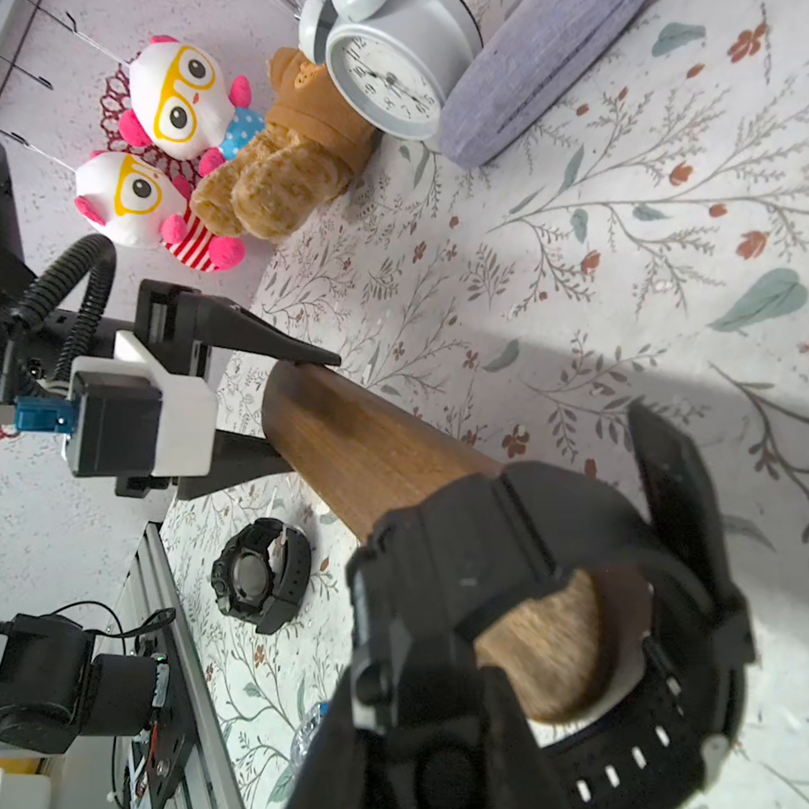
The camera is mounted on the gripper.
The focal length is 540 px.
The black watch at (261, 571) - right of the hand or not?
Nope.
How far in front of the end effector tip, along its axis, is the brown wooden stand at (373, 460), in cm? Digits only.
11.0
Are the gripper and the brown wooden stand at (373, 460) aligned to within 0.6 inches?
Nope.
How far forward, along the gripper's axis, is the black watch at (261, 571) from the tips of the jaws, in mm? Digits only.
255
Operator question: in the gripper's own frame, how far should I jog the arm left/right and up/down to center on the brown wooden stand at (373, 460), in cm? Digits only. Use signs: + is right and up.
-2.0, -2.5
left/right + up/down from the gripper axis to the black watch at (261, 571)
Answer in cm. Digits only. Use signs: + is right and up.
-13.0, -21.7
